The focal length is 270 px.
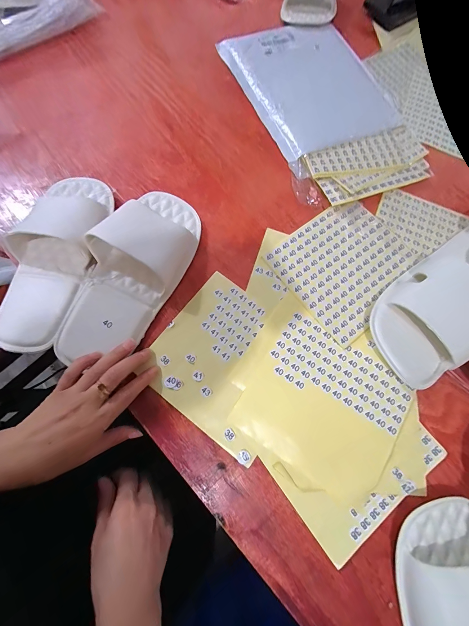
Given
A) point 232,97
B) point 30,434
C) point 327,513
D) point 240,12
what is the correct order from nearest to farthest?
point 30,434, point 327,513, point 232,97, point 240,12

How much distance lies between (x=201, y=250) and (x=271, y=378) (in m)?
0.18

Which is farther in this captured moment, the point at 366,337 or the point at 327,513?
the point at 366,337

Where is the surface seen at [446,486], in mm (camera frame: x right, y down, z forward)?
(229, 188, 292)

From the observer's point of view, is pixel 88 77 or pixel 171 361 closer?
pixel 171 361

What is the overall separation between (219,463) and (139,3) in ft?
2.55

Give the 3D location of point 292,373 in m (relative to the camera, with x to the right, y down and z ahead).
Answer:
(0.068, 0.070, 0.315)

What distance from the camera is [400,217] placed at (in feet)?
1.27

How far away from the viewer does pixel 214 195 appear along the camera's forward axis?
37.8cm

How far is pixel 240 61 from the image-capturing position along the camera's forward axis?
440 mm

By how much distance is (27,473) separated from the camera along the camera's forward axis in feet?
0.77

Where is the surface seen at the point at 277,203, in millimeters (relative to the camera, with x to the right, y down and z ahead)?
(61, -155, 380)

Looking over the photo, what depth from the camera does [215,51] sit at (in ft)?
1.50

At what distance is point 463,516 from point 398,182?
419 mm

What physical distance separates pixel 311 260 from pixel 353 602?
1.189 feet

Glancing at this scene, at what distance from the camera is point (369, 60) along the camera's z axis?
0.47 metres

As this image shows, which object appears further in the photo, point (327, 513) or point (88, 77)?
point (88, 77)

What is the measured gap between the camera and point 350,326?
33.4cm

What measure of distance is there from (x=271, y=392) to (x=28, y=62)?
0.64 metres

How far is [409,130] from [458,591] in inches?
22.67

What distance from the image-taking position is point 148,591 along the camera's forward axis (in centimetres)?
23.2

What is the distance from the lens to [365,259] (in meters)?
0.36

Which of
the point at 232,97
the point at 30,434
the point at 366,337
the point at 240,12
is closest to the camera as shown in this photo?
the point at 30,434
